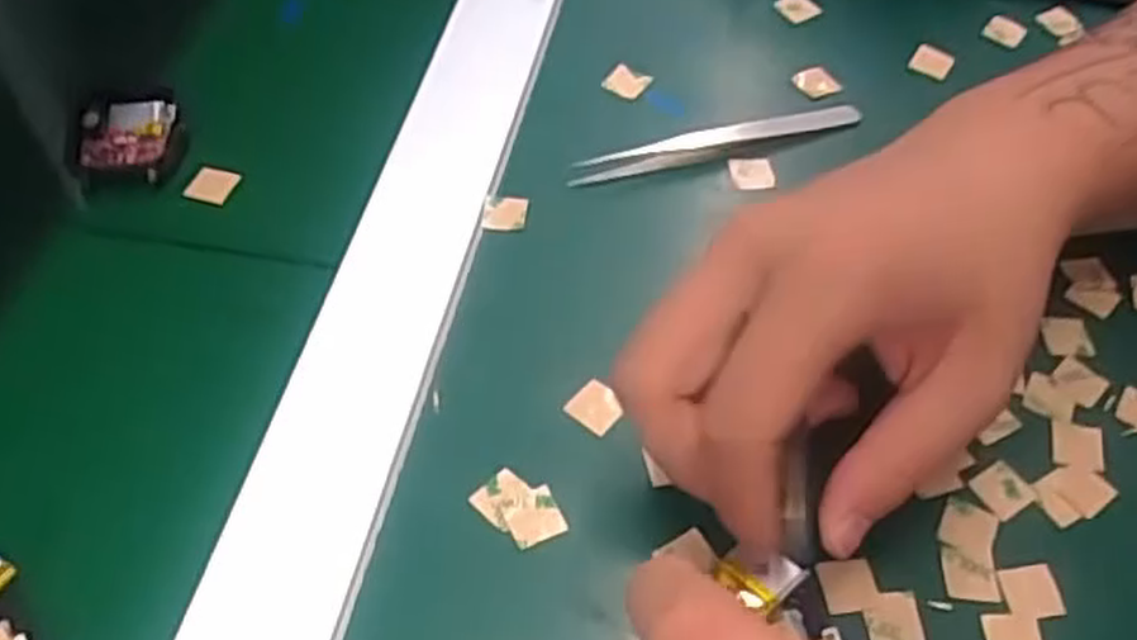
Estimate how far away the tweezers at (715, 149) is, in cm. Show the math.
Edges: (571, 175), (860, 113)
Actual span parallel to the image plane ≈ 10.9 cm
Span in pixels = sqrt((860 - 571)^2 + (175 - 113)^2) = 296 px
Focal length ≈ 990 px
Distance from the camera = focal length * actual span / span in pixels = 990 * 10.9 / 296 = 36.5 cm
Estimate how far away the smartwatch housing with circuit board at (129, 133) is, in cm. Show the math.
Edges: (73, 142), (187, 142)
Actual span parallel to the image plane ≈ 4.1 cm
Span in pixels = 187 - 73 = 114 px
Distance from the camera = focal length * actual span / span in pixels = 990 * 4.1 / 114 = 35.6 cm
